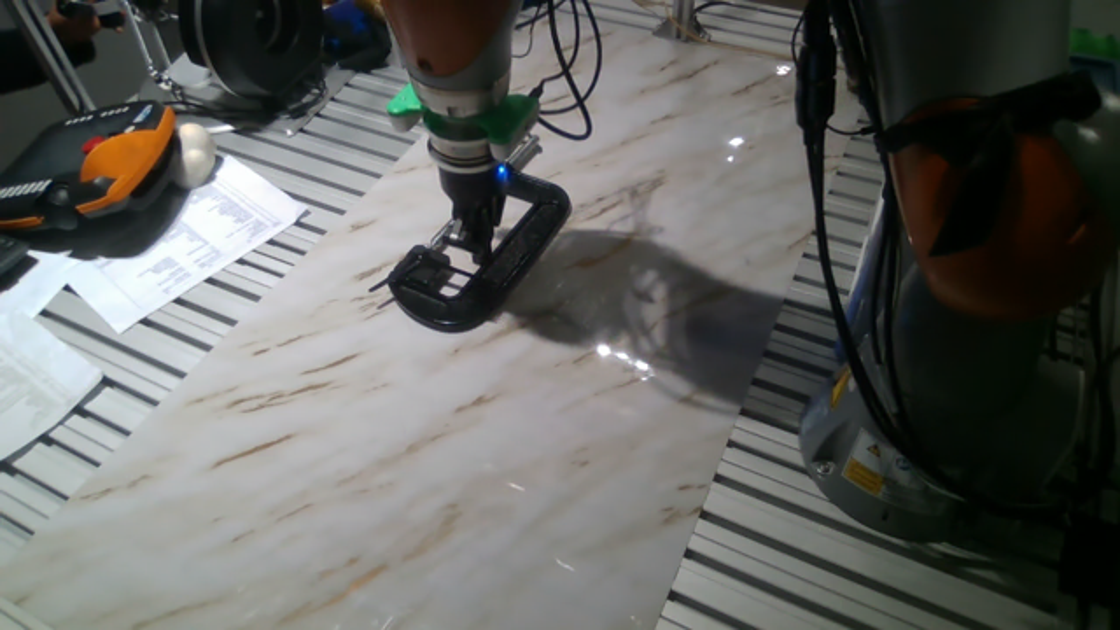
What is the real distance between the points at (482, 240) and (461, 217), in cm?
6.0
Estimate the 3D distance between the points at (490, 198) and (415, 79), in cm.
19.1
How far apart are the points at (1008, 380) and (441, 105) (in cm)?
55.8
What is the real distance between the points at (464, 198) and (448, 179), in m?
0.027
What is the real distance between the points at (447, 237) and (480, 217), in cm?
4.7
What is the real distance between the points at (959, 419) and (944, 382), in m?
0.034
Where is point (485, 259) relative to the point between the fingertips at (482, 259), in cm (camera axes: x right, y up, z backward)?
0.6, -0.1, 1.9
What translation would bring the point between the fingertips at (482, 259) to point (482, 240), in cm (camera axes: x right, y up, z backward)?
0.5, 1.9, 5.0
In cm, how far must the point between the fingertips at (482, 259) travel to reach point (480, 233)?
6.9
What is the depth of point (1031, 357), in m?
0.648
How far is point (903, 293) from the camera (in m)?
0.693
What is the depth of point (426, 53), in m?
0.733
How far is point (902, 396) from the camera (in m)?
0.680
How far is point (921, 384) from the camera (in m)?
0.667
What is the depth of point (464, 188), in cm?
87.4
